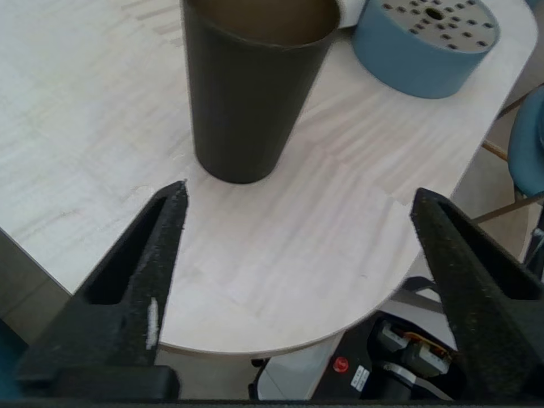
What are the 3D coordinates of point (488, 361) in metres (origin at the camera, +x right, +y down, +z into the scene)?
(0.053, 0.039, 0.091)

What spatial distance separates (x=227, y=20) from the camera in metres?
0.203

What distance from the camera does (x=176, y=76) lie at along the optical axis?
31.6cm

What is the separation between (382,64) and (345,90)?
0.131 ft

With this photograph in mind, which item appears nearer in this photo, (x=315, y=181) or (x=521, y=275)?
(x=521, y=275)

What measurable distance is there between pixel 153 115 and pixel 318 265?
170 millimetres

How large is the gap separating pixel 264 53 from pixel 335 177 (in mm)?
141

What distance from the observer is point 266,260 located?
0.786 ft

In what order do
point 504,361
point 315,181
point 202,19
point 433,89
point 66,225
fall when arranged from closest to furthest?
point 504,361, point 202,19, point 66,225, point 315,181, point 433,89

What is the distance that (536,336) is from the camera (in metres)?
0.079

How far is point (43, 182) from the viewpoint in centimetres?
23.9

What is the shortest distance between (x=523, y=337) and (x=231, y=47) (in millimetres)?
152

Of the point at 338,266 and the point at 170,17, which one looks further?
the point at 170,17

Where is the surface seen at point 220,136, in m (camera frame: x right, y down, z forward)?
(-0.031, -0.041, 0.226)

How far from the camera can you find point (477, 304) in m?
0.095

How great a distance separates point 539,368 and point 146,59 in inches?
13.17

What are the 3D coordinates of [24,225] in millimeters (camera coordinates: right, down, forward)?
(-149, 13, 220)

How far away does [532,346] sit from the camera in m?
0.077

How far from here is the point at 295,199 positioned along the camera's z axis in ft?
0.885

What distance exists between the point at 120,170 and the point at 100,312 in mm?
194

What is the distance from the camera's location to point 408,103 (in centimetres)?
35.5

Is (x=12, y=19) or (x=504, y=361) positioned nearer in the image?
(x=504, y=361)

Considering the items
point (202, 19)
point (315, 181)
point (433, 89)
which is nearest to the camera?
point (202, 19)
